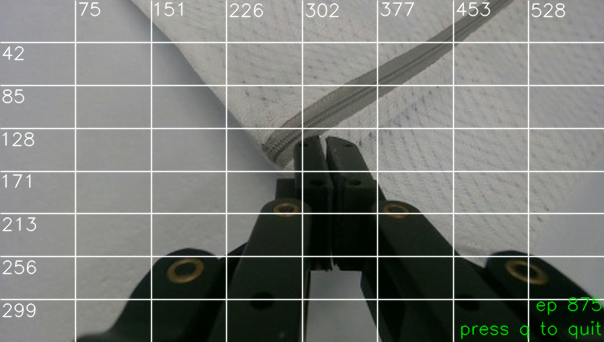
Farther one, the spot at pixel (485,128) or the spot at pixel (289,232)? The spot at pixel (485,128).
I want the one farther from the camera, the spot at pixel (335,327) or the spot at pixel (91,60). The spot at pixel (91,60).
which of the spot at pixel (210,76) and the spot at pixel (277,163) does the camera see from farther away The spot at pixel (210,76).
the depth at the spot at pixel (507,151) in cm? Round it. Roughly 14 centimetres.
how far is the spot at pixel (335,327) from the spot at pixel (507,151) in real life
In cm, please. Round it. Roughly 11 centimetres.
